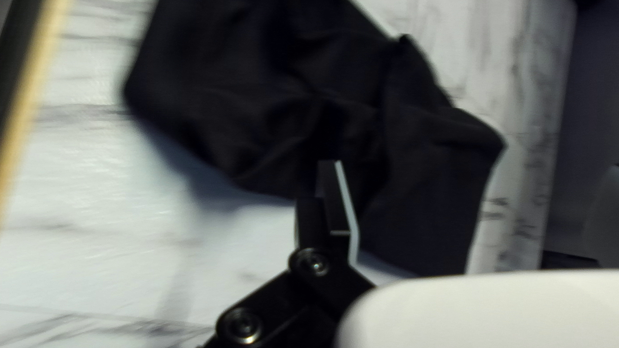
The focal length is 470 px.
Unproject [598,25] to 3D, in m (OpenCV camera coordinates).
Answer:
(0.499, -0.257, 0.848)

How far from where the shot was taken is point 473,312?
7.6 cm

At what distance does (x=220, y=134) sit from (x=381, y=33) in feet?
0.75

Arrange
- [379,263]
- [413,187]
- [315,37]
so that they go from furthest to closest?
[379,263]
[413,187]
[315,37]

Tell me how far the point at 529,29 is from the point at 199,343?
0.66 metres

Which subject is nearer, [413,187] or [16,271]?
[16,271]

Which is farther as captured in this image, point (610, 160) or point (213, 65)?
point (610, 160)

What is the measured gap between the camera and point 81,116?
0.25 metres

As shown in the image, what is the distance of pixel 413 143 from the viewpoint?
40.9cm

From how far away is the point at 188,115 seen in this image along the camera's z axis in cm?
26.6

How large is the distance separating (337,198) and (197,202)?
0.671 ft

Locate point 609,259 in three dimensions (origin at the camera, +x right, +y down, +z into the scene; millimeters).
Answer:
(89, 25, 147)

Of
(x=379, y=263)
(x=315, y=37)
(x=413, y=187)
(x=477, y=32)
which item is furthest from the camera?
(x=477, y=32)

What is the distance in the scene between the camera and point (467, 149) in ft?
1.60

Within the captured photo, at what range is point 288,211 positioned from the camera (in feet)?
1.23

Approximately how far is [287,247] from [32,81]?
219 millimetres

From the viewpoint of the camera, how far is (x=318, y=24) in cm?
35.1

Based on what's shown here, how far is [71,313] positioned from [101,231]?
4.8cm

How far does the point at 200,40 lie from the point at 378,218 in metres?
0.20

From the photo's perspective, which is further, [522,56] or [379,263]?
[522,56]

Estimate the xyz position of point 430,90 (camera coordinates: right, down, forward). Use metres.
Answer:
(0.113, -0.079, 0.451)

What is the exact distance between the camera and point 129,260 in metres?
0.28

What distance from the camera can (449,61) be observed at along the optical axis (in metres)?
0.55
